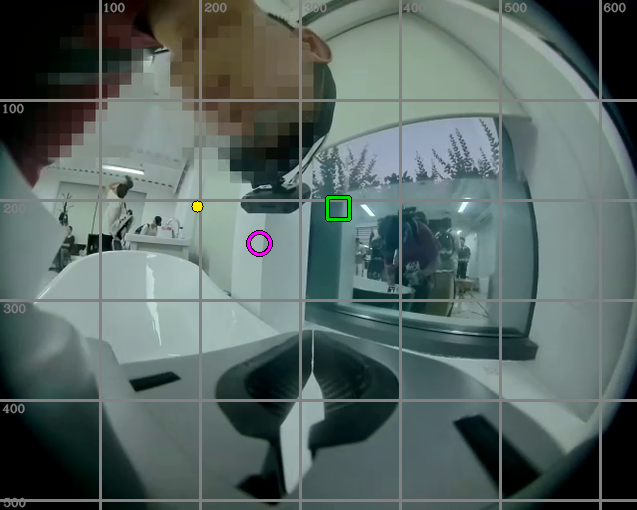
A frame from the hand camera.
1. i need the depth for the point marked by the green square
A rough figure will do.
Approximately 0.79 m.
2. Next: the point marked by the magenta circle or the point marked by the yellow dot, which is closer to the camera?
The point marked by the magenta circle.
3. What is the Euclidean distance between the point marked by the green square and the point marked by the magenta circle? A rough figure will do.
Approximately 0.52 m.
